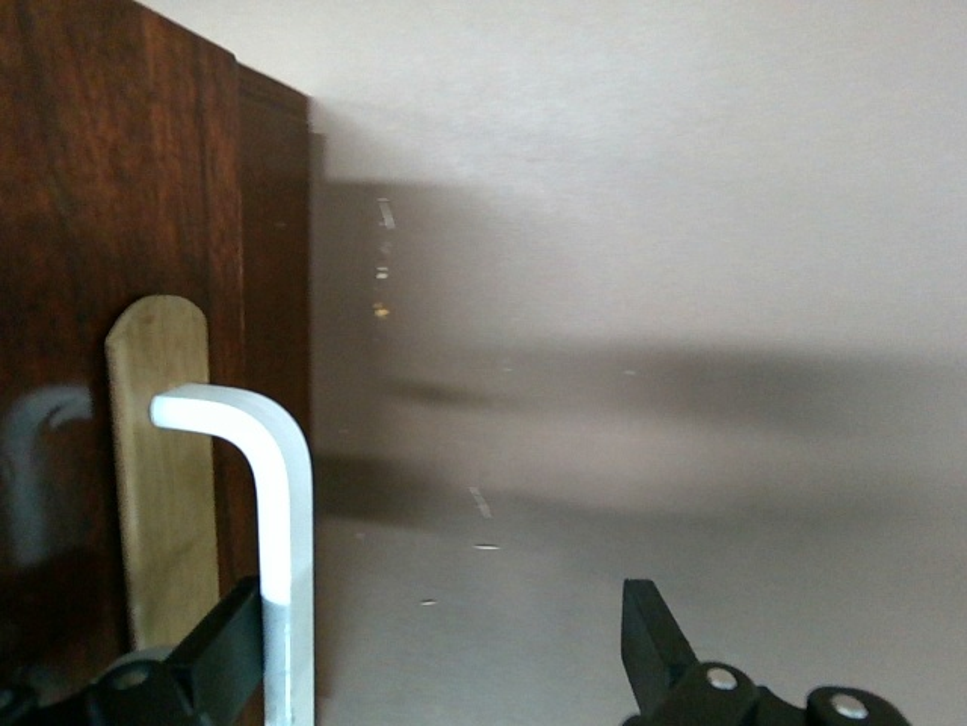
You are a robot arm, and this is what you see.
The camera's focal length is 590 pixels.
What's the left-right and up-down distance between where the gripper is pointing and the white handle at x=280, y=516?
Left 0.038 metres / up 0.031 metres
